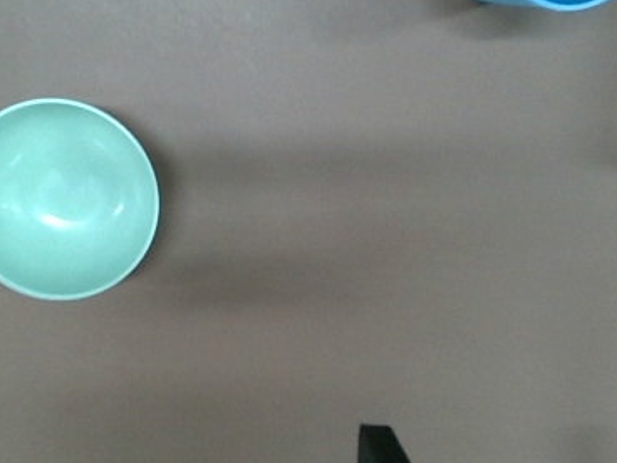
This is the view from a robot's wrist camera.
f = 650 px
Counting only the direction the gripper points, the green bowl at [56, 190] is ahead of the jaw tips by 12.4 inches.
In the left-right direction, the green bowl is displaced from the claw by 4.0 inches left.
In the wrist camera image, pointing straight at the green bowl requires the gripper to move up.
